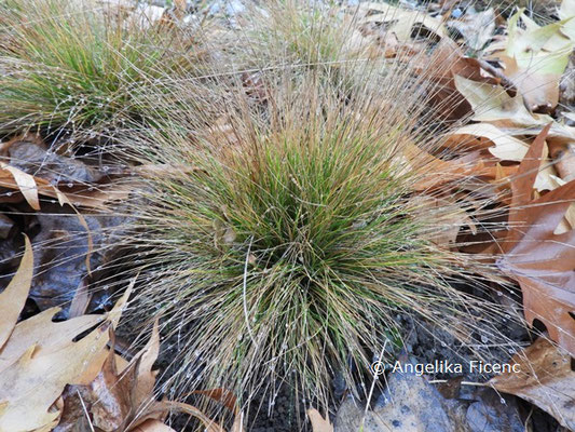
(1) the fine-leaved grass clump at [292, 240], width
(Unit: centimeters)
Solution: 30.2 cm
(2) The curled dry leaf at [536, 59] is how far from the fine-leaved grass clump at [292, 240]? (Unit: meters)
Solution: 0.429 m
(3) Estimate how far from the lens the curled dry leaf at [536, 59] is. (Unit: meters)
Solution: 0.940 m
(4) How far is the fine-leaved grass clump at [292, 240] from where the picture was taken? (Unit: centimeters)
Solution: 71.4 cm
